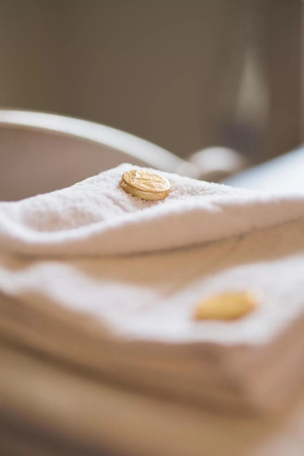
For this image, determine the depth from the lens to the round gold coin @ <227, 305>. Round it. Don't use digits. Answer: Nine inches
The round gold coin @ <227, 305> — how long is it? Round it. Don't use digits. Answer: One inch
